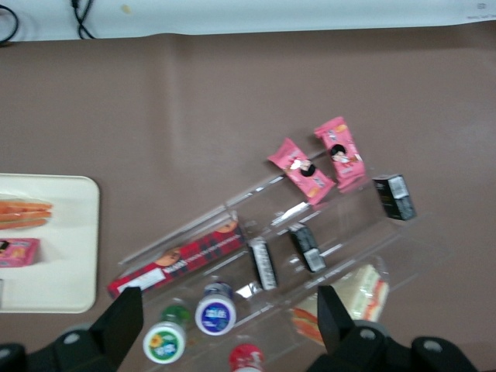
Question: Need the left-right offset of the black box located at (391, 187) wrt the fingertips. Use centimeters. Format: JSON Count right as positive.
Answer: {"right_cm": 23.0}

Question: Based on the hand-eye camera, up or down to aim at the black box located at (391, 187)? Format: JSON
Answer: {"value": "up"}

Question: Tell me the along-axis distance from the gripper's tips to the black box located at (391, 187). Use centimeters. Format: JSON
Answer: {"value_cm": 32.0}

